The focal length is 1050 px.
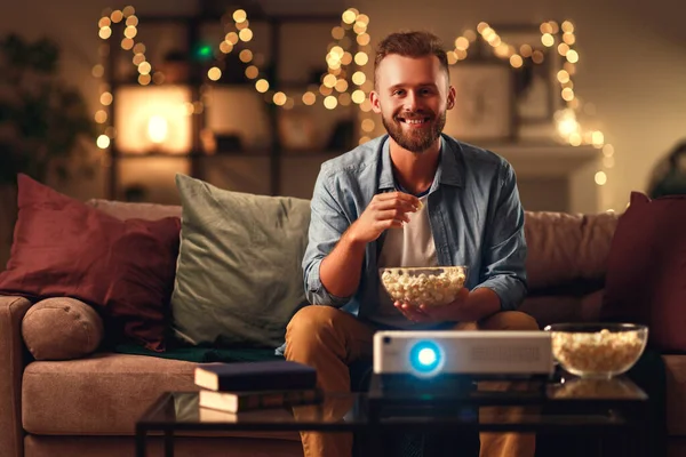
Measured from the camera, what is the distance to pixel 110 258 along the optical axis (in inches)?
119

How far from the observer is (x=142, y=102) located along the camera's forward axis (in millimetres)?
6652

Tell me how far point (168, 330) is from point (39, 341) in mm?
402

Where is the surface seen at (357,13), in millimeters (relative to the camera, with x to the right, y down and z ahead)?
(90, -1360, 6641)

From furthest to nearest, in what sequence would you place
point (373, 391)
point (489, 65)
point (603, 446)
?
1. point (489, 65)
2. point (603, 446)
3. point (373, 391)

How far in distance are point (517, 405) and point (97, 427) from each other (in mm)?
1270

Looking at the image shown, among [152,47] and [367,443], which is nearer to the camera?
[367,443]

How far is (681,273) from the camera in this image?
2.91 m

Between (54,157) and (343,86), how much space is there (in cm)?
184

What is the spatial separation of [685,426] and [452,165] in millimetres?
875

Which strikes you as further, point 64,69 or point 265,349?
point 64,69

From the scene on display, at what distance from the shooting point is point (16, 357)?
9.03 feet

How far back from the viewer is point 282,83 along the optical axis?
661cm

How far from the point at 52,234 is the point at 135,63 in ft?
12.3

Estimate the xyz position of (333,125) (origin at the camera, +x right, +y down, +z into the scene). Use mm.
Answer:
(-61, -655, 6656)

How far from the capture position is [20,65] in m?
6.31

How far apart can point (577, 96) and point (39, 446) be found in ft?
15.8

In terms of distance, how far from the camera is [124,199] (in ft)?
21.5

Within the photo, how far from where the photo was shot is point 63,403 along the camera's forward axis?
8.84ft

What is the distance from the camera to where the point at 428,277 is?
7.09 feet

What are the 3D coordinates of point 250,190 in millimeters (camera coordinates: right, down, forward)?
(-588, -245, 6723)

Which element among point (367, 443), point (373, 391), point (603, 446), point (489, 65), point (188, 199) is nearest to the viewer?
point (373, 391)

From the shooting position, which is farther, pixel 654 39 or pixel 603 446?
pixel 654 39
